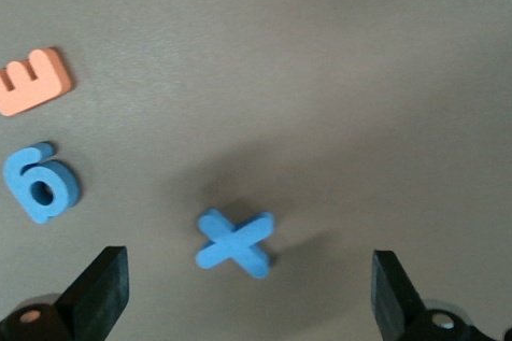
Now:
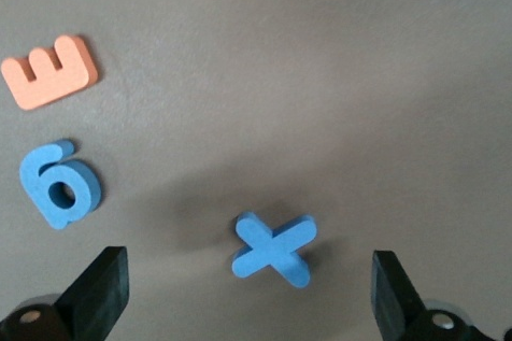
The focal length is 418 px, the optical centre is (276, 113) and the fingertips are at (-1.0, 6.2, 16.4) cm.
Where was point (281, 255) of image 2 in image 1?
[241, 249]
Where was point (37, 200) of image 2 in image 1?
[20, 198]
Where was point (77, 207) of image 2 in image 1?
[56, 203]
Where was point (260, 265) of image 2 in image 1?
[222, 257]
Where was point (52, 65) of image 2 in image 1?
[28, 75]
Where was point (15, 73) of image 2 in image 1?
out of view
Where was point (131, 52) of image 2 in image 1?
[101, 61]
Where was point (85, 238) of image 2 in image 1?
[65, 231]
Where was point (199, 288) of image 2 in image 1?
[169, 278]
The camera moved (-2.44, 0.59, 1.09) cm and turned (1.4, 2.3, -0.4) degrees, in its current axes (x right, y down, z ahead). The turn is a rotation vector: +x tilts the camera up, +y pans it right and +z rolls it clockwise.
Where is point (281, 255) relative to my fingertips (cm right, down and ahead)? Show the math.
In image 1: (241, 249)
Lens distortion: small
Without the rotation = (241, 249) rotated by (-1.4, -2.3, 0.4) degrees = (223, 261)
Disparity in x = 223 − 281 = -58 px
Pixels from centre = 223 − 276 = -53 px
Depth = (focal length × move right − pixels from centre × move ahead) ÷ disparity = (418 × (-2.44) − (-53) × 1.09) ÷ (-58) = (-1019.92 − (-57.77)) ÷ (-58) = -962.15 ÷ (-58) = 16.6 cm
Right of the camera = (x − centre x) × depth ÷ focal length = (281 − 276) × 16.6 ÷ 418 = 0.2 cm
Down from the camera = (y − centre y) × depth ÷ focal length = (255 − 113) × 16.6 ÷ 418 = 5.6 cm
Offset = (right, down, depth) − fingertips = (0.2, 5.6, 16.6) − (-1.0, 6.2, 16.4) = (1.2, -0.6, 0.2) cm
Would the fingertips close on that exact spot? yes
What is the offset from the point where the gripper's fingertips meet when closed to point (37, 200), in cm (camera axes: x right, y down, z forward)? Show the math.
In image 1: (20, 198)
Lens distortion: small
Without the rotation = (20, 198) rotated by (-1.4, -2.3, 0.4) degrees = (-6, 209)
Disparity in x = -6 − 37 = -43 px
Pixels from centre = -6 − 276 = -282 px
Depth = (focal length × move right − pixels from centre × move ahead) ÷ disparity = (418 × (-2.44) − (-282) × 1.09) ÷ (-43) = (-1019.92 − (-307.38)) ÷ (-43) = -712.54 ÷ (-43) = 16.6 cm
Right of the camera = (x − centre x) × depth ÷ focal length = (37 − 276) × 16.6 ÷ 418 = -9.5 cm
Down from the camera = (y − centre y) × depth ÷ focal length = (200 − 113) × 16.6 ÷ 418 = 3.5 cm
Offset = (right, down, depth) − fingertips = (-9.5, 3.5, 16.6) − (-1.0, 6.2, 16.4) = (-8.5, -2.7, 0.2) cm
Would the fingertips close on that exact spot? no
